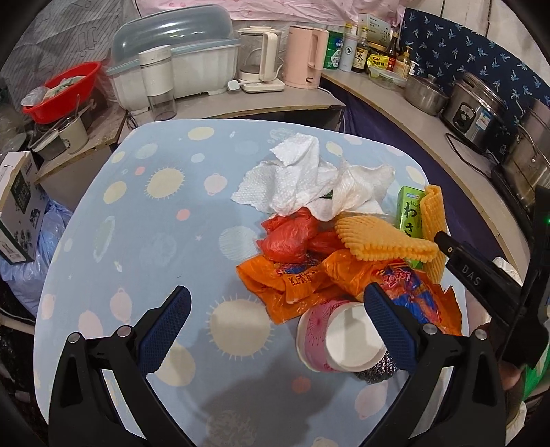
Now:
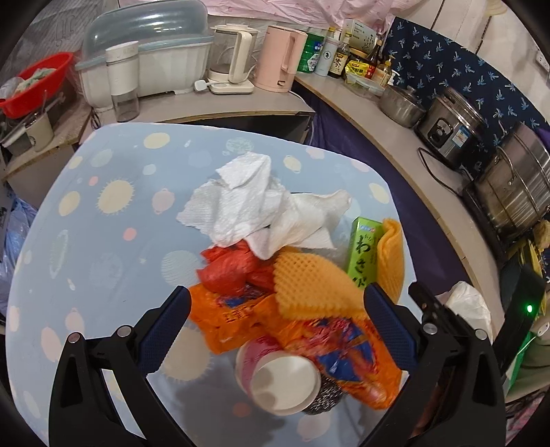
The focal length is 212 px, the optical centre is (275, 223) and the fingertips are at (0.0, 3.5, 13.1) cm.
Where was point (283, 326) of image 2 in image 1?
[353, 276]
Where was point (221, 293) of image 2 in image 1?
[281, 262]
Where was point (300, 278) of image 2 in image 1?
[365, 229]
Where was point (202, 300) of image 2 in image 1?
[263, 270]
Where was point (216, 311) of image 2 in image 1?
[280, 278]
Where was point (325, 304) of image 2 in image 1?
[393, 244]
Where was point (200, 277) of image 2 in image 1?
[261, 247]
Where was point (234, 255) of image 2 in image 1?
[296, 222]
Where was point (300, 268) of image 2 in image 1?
[363, 223]
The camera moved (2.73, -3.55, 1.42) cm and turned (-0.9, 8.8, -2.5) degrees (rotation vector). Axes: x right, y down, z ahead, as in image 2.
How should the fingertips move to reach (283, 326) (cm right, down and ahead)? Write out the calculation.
Same point in image 1: (353, 276)
Lens distortion: too large to triangulate
Estimated depth ≈ 13.7 cm
Right of the camera ≈ 0.5 cm
Down from the camera ≈ 7.3 cm
Offset = (right, down, depth) - fingertips = (0.5, 7.3, 13.7) - (0.0, 3.5, 13.1) = (0.5, 3.8, 0.6) cm
Would the fingertips close on that exact spot? no
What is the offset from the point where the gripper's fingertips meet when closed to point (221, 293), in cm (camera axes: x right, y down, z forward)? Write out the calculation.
Same point in image 1: (281, 262)
Lens distortion: too large to triangulate
Estimated depth ≈ 20.1 cm
Right of the camera ≈ -5.5 cm
Down from the camera ≈ 7.1 cm
Offset = (right, down, depth) - fingertips = (-5.5, 7.1, 20.1) - (0.0, 3.5, 13.1) = (-5.5, 3.6, 7.0) cm
Would the fingertips close on that exact spot? no
